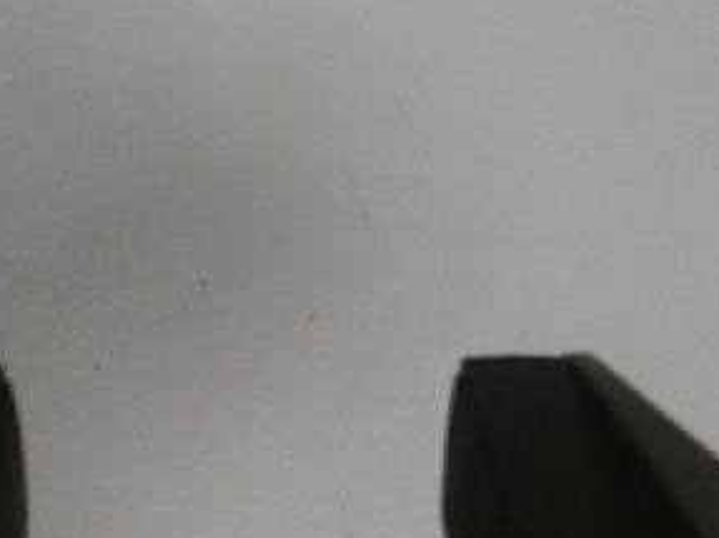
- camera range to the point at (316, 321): 27.1 cm.
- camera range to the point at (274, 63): 27.3 cm.
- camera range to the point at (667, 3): 29.2 cm.
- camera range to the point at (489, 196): 28.0 cm.
